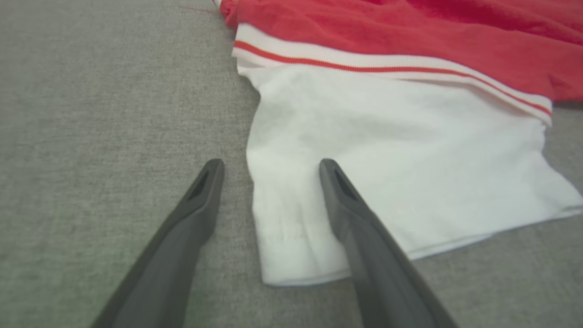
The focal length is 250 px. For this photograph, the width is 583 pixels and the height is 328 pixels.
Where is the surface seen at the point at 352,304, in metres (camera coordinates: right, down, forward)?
(0.019, 0.044, 0.081)

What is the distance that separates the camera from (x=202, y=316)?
0.248 ft

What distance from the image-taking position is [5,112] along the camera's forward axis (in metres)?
0.105

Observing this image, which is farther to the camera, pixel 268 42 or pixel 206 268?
pixel 268 42

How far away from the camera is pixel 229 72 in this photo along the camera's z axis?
12.8cm

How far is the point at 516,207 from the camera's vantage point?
0.341ft

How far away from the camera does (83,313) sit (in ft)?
0.238

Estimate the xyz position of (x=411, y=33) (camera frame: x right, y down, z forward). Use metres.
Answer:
(0.071, -0.077, 0.144)

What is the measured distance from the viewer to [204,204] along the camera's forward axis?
7.8 cm

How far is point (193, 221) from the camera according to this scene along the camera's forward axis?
7.3 centimetres

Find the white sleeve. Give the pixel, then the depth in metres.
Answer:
[386,167], 0.107 metres

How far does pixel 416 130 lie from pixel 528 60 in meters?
0.102

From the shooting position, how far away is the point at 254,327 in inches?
2.98

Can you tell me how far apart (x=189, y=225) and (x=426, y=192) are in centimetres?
8.9

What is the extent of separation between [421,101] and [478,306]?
87 millimetres

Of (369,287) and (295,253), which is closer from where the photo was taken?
(369,287)

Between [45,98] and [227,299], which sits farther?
[45,98]

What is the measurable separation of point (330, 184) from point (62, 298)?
95 millimetres
